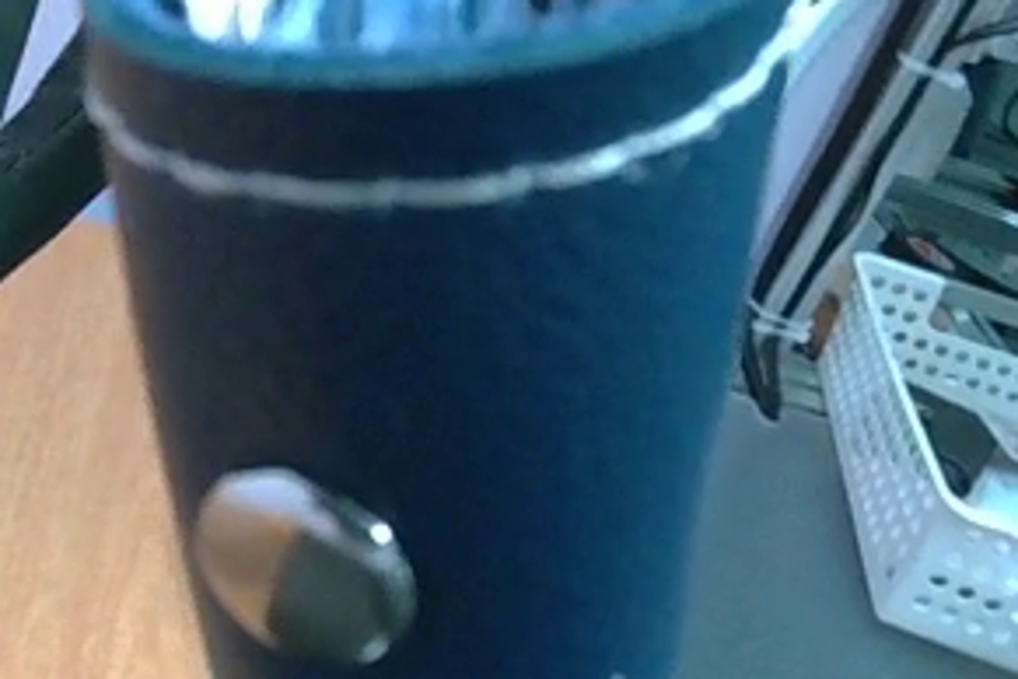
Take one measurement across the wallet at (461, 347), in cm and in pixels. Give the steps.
Actual size: about 2.1 cm
Edge pixels: (132, 280), (725, 401)
Size in pixels = sqrt((725 - 132)^2 + (401 - 280)^2) = 605 px
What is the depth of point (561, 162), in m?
0.040
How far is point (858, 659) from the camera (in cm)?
66.7
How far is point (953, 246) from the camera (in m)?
1.309
